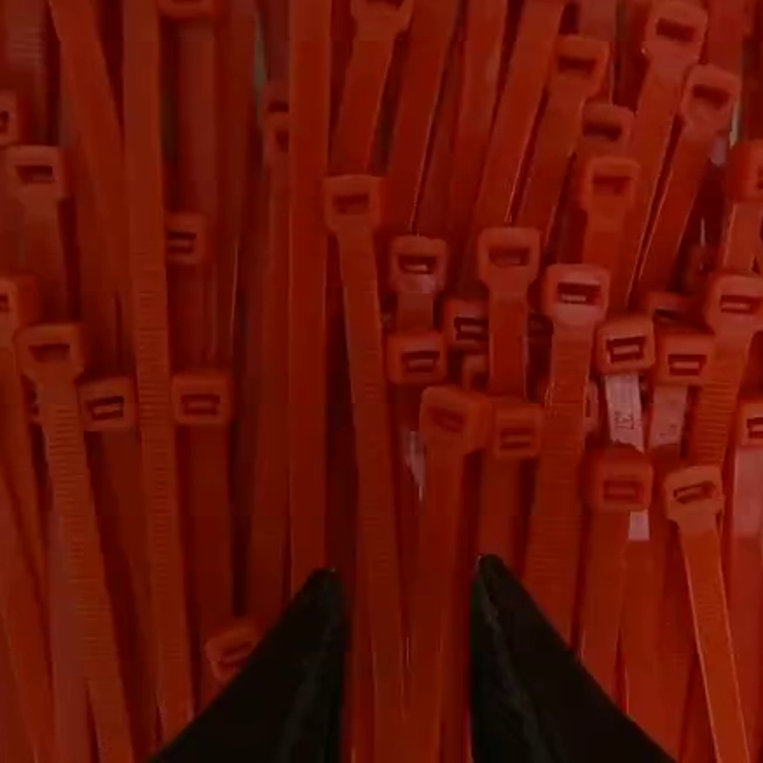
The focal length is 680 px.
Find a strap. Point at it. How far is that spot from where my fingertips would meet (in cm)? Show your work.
Where the fingertips would meet: pixel (409, 597), depth ≈ 9.5 cm
Strap: pixel (575, 290), depth ≈ 10.1 cm
Forward = object depth - fingertip depth = 10.1 - 9.5 = 0.6 cm
Right of the fingertips ≈ 2.5 cm
Down from the fingertips ≈ -4.3 cm
Total distance = √(forward² + right² + down²) = √(0.6² + 2.5² + (-4.3)²) = 5.0 cm
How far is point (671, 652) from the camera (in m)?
0.113
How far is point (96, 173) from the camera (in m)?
0.103
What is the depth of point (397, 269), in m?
0.105
